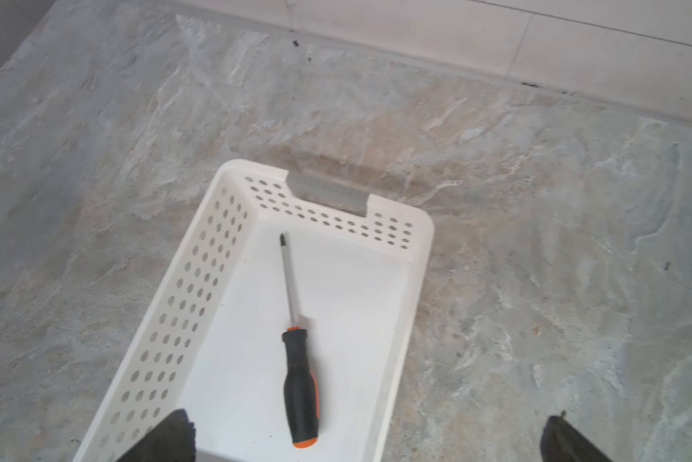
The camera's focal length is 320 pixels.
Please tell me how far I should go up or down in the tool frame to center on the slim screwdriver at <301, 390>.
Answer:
160 mm down
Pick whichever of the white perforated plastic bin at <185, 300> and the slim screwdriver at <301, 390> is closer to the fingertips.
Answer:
the slim screwdriver
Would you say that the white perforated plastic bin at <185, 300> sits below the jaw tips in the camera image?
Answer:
no
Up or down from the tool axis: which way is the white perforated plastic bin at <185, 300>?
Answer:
down
